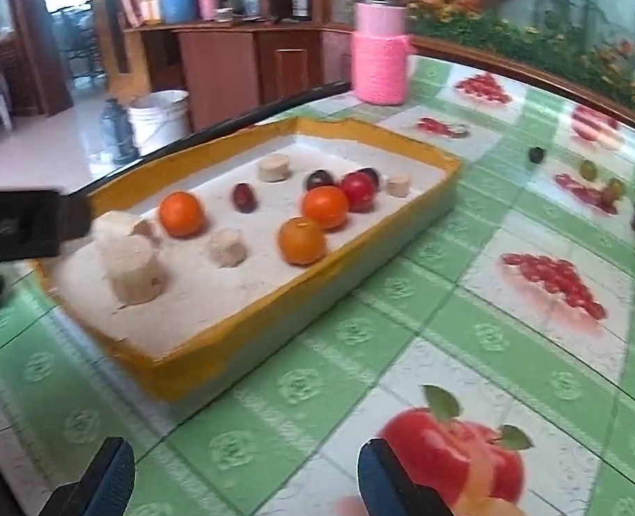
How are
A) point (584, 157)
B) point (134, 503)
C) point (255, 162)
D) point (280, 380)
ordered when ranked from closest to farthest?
point (134, 503), point (280, 380), point (255, 162), point (584, 157)

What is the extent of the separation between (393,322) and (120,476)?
18.6 centimetres

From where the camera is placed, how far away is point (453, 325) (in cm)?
24.9

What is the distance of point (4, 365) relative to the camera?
0.204 metres

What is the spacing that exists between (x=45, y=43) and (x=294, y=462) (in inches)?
157.64

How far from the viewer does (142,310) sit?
241 mm

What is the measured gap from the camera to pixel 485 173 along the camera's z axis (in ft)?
1.371

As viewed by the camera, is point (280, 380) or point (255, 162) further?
point (255, 162)

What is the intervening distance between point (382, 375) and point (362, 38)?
46.9 centimetres

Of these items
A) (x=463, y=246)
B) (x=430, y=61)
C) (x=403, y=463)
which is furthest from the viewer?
(x=430, y=61)

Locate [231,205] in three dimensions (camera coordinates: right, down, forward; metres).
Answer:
(-0.068, -0.043, 0.339)

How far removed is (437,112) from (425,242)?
13.03 inches

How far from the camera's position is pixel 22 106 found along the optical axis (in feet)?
10.274

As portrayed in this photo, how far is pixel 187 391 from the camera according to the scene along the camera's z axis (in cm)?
17.1

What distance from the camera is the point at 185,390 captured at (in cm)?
17.1

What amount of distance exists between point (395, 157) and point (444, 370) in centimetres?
21.4

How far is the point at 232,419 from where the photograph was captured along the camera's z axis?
191 millimetres

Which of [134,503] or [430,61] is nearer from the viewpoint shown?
[134,503]

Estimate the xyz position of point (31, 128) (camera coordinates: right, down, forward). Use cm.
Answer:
(-228.5, -120.6, 286.0)

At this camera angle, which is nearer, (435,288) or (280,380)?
(280,380)

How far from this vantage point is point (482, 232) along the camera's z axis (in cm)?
33.0

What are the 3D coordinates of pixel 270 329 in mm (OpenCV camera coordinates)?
(-22, 34, 199)

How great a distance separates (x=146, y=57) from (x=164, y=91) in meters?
0.217
